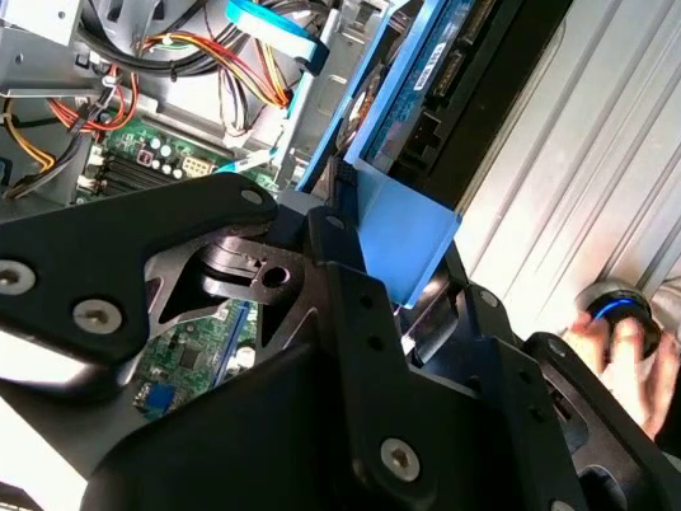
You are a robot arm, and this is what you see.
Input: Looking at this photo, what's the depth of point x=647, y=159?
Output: 44.8 cm
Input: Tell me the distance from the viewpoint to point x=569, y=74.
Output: 42.7 cm
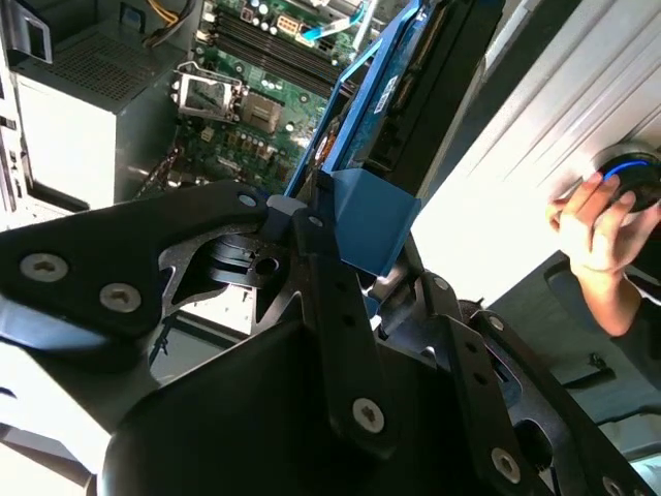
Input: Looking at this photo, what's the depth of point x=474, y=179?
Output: 50.4 cm
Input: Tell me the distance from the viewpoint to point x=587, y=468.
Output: 8.2 cm
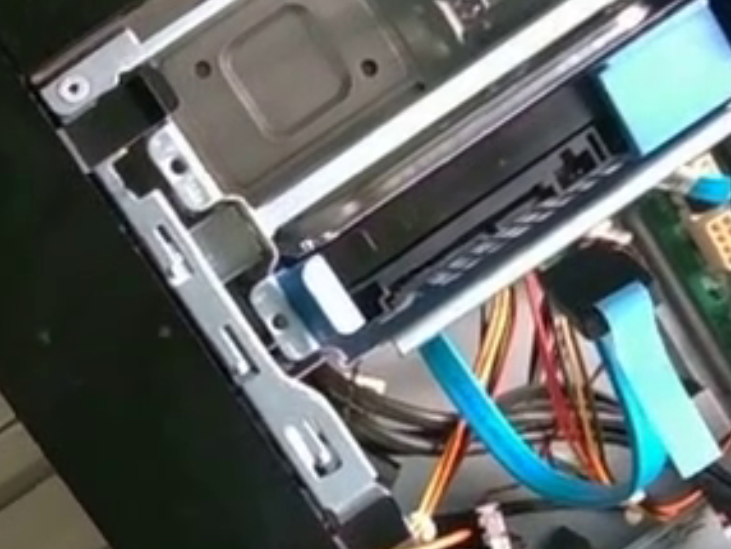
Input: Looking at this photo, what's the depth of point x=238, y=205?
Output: 20.6 cm
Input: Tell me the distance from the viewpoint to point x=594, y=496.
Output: 22.8 cm
